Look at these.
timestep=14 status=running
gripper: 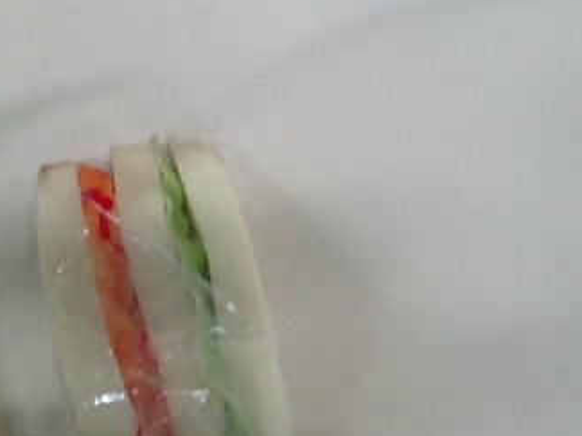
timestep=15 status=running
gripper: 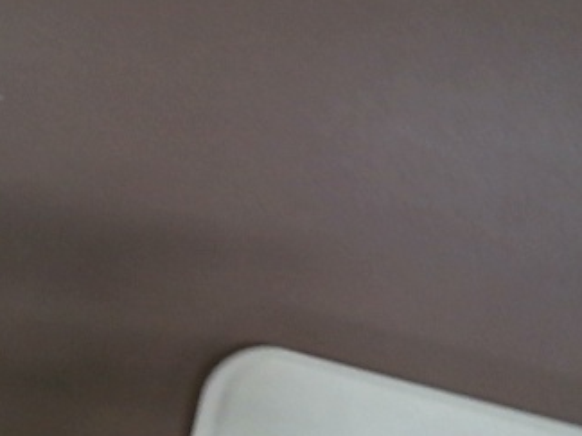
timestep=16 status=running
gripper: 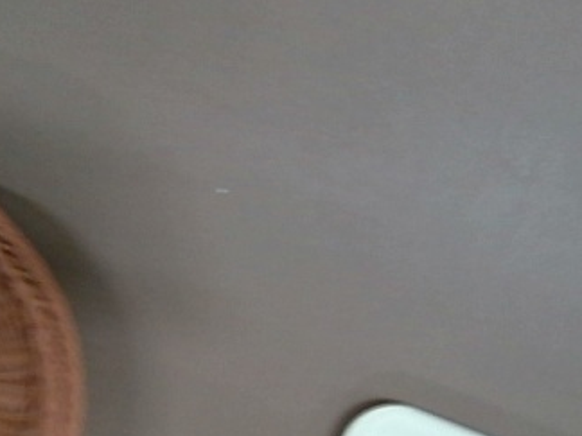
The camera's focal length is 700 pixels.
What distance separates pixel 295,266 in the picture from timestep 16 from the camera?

Roughly 45.9 cm.

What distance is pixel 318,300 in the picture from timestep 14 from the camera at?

Pixel 318,300 in the picture from timestep 14 sits about 20.0 cm away.

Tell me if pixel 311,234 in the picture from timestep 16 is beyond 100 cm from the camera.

no

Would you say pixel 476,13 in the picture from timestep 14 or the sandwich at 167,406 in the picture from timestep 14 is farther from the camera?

Pixel 476,13 in the picture from timestep 14 is the farther one.

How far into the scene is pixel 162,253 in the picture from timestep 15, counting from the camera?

It's 34.4 cm away.

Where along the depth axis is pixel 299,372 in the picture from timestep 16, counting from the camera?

It's 46.7 cm away.

